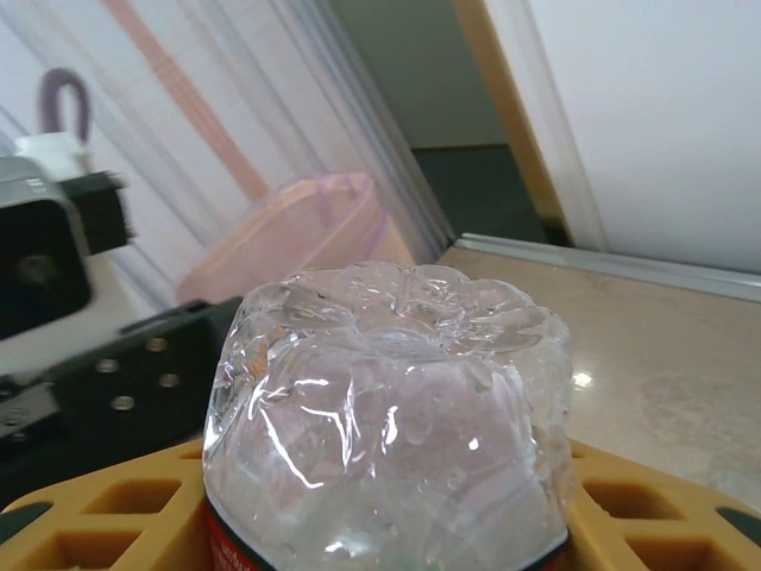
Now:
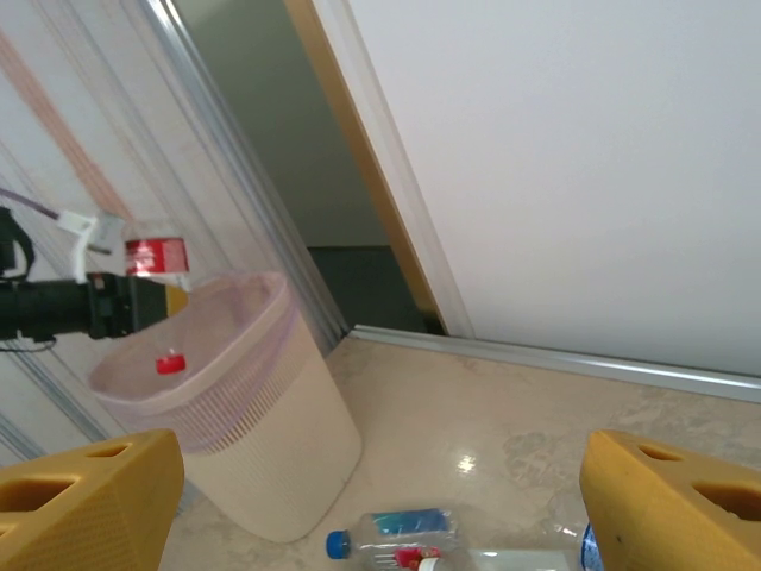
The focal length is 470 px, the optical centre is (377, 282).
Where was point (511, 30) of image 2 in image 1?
out of view
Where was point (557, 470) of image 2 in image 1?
[718, 428]
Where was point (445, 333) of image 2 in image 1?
[570, 244]
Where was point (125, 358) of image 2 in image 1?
[209, 270]
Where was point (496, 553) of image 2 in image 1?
hidden
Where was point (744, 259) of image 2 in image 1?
out of view
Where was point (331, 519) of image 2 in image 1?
hidden
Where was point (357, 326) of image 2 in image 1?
[465, 234]
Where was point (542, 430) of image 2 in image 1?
[699, 373]
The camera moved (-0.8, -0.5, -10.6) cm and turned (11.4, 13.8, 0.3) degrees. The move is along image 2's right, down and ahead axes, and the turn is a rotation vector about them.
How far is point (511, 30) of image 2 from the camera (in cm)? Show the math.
In image 1: out of view, so can't triangulate
Depth by eye ~ 55.1 cm
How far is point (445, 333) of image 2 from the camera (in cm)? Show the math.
In image 1: (570, 244)
Lens distortion: small
Without the rotation = (570, 244) rotated by (-11.4, -13.8, -0.3) degrees = (448, 337)
Shift in y = 337 - 333 = 4 px, too small to triangulate
Depth by eye ~ 98.6 cm
